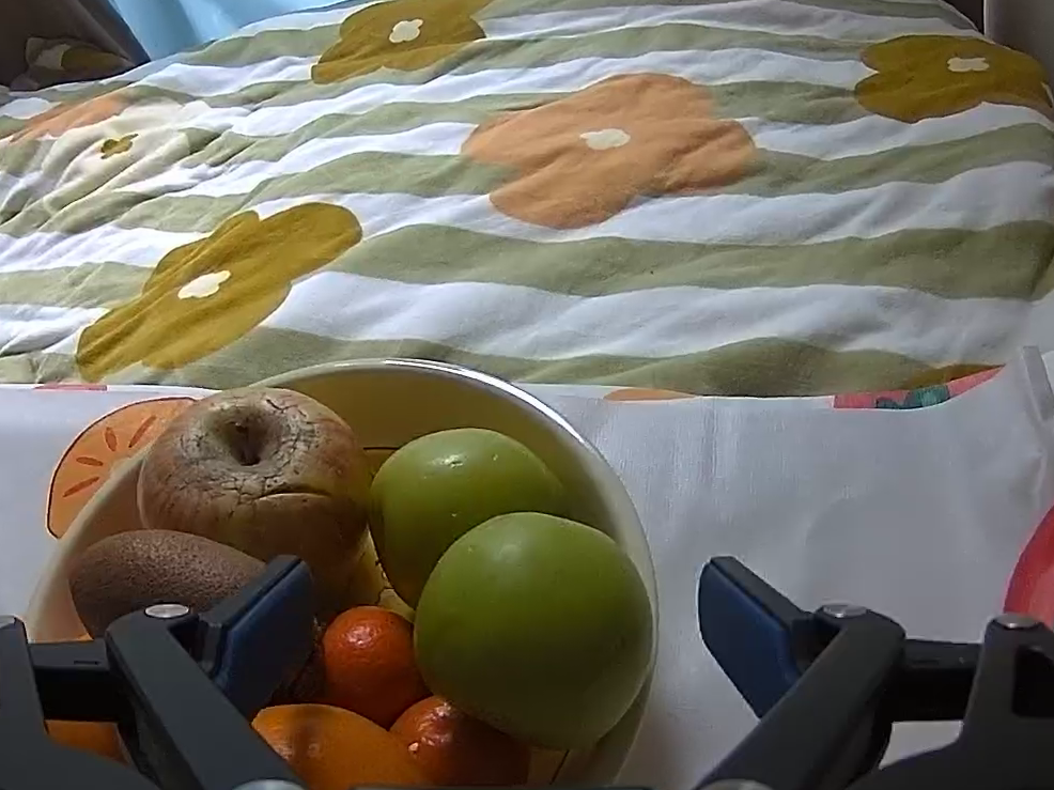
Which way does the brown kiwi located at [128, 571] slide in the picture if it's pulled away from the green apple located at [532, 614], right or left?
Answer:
Left
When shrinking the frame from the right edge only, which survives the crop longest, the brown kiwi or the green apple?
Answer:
The brown kiwi
